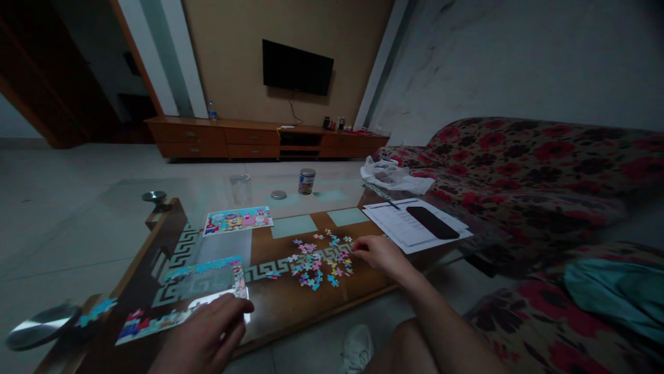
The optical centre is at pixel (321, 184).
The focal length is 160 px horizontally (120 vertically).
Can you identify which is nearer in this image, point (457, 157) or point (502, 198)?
point (502, 198)

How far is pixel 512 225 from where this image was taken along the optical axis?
73.7 cm

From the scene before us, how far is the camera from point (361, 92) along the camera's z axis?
201.0 centimetres

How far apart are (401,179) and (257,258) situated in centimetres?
75.7

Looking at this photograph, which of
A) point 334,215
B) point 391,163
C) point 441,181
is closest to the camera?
point 334,215

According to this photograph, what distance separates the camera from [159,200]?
0.514 meters

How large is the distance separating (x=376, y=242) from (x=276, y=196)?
38.3 cm

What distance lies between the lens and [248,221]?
0.436 m

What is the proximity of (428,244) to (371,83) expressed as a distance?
236.1 centimetres

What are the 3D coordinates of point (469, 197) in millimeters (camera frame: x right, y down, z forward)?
(781, 91, 854)

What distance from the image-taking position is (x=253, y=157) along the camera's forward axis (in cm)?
168.1

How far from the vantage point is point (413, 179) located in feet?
2.416

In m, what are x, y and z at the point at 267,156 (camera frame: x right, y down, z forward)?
(-0.563, -0.396, 1.704)

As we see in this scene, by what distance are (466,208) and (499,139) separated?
779 mm

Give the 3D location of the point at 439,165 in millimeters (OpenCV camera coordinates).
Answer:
(954, -202, 1302)

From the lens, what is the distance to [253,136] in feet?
5.032

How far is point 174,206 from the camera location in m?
0.584

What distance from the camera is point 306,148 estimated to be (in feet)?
5.985

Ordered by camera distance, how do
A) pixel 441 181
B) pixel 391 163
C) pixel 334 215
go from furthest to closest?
pixel 441 181 → pixel 391 163 → pixel 334 215

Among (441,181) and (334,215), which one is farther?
(441,181)

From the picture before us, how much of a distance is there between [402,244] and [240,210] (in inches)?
18.21

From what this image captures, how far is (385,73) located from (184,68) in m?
1.946
